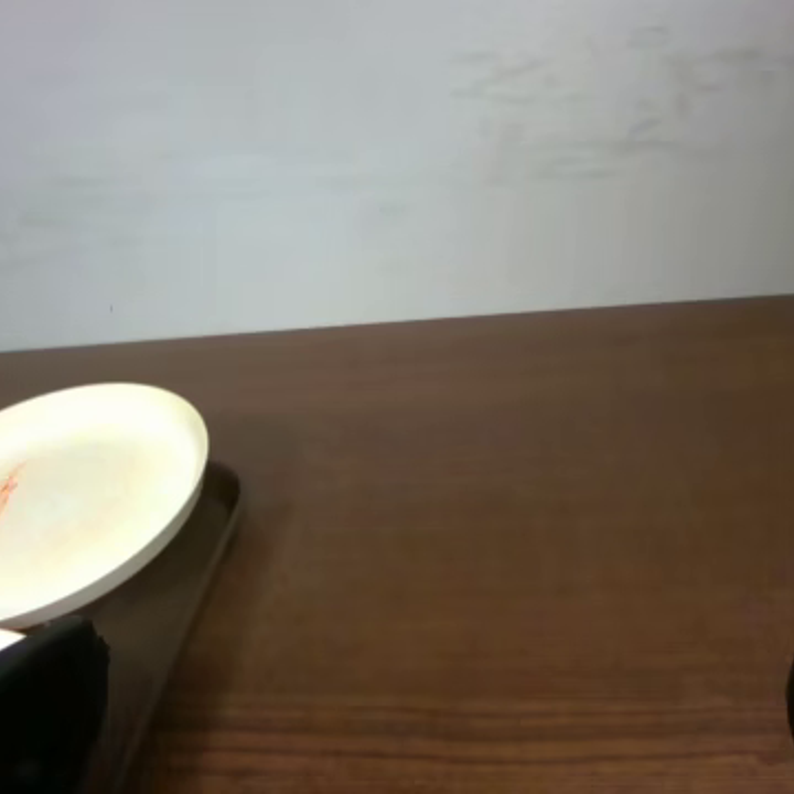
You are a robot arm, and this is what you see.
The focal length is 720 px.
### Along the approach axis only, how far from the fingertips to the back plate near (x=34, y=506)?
around 27.8 centimetres

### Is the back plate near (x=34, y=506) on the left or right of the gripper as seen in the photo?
left

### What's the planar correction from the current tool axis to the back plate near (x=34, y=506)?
24.2 centimetres to the left, then 16.1 centimetres down

